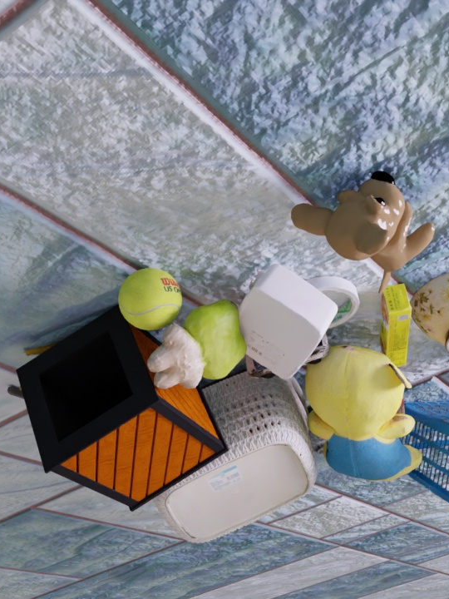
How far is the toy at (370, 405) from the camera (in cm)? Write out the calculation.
Opposite edges: (365, 347), (365, 479)
True size ~ 17.4 cm
Apparent size = 479 - 347 = 132 px
Focal length ~ 760 px
Depth = focal length * true size / apparent size = 760 * 17.4 / 132 = 100.2 cm
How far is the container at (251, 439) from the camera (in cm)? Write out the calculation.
Opposite edges: (235, 375), (235, 530)
True size ~ 21.1 cm
Apparent size = 530 - 375 = 155 px
Depth = focal length * true size / apparent size = 760 * 21.1 / 155 = 103.5 cm
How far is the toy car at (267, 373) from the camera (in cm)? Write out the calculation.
Opposite edges: (245, 370), (329, 348)
True size ~ 10.9 cm
Apparent size = sqrt((329 - 245)**2 + (370 - 348)**2) = 87 px
Depth = focal length * true size / apparent size = 760 * 10.9 / 87 = 95.2 cm
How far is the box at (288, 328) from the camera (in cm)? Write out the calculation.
Opposite edges: (312, 285), (257, 363)
True size ~ 10.9 cm
Apparent size = sqrt((312 - 257)**2 + (363 - 285)**2) = 95 px
Depth = focal length * true size / apparent size = 760 * 10.9 / 95 = 87.2 cm
